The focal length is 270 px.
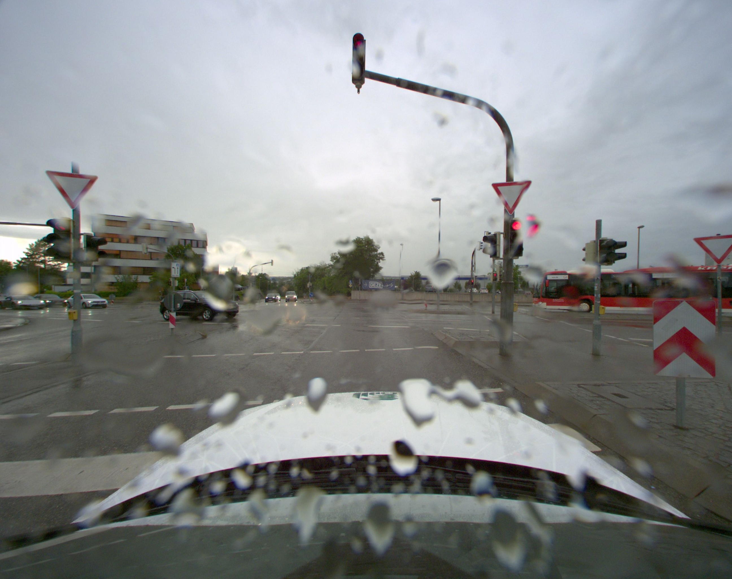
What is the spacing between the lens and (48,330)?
12238 mm

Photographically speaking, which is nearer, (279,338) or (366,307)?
(279,338)

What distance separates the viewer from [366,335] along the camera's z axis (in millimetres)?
9316

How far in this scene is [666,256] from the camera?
754 centimetres

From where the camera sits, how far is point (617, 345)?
2900 mm

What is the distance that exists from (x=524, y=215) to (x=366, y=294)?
128ft

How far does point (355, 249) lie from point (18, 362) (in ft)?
137

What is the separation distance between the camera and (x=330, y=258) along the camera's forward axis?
2309 inches

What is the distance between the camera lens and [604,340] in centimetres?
296

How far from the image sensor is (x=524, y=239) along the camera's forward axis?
20.5 ft

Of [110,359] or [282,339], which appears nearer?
[110,359]

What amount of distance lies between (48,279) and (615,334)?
12011 cm

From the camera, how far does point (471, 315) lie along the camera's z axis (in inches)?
669

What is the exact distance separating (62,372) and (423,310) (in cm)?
1664

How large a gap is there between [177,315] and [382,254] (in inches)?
1705

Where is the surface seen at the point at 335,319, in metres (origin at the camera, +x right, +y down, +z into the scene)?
(-1.88, 1.65, 14.56)

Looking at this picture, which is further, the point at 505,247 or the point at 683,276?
the point at 683,276

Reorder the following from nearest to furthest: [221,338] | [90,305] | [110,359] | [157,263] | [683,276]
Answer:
[110,359], [221,338], [683,276], [90,305], [157,263]

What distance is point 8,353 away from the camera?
24.8ft

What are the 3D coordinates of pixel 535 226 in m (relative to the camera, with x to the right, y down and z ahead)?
(3.73, -1.38, 6.22)

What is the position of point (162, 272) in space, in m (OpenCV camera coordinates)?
(-40.20, -2.95, 52.72)

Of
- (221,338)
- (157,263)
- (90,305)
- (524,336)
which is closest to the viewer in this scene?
(524,336)

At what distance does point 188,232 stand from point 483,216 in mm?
70078
